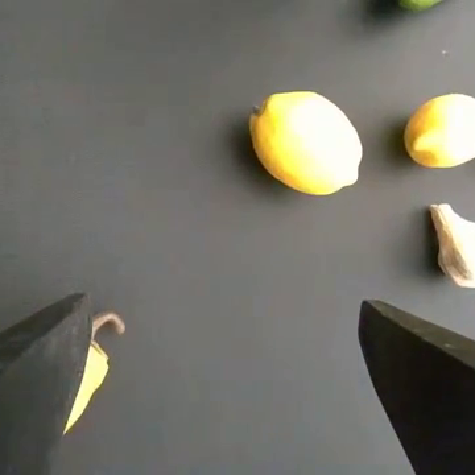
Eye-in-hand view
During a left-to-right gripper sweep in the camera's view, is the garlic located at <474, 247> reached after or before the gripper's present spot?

After.

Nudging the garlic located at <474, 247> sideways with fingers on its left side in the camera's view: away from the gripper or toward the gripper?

Away from the gripper.

